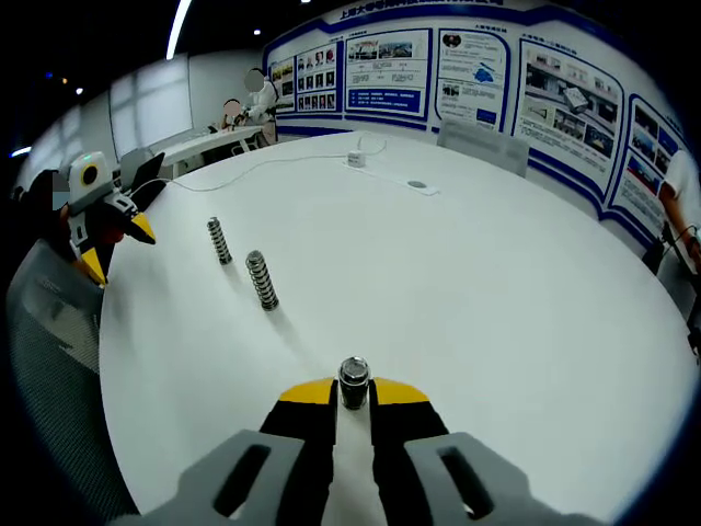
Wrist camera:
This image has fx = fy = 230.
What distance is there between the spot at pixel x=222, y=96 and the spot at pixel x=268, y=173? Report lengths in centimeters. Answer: 454.1 centimeters
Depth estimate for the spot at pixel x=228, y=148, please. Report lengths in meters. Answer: 1.963 meters
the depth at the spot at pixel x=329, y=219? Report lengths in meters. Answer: 0.320 meters
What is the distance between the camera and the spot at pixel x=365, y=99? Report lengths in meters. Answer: 2.165 meters
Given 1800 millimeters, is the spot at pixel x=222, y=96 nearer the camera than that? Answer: nope
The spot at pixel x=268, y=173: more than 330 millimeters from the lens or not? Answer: yep
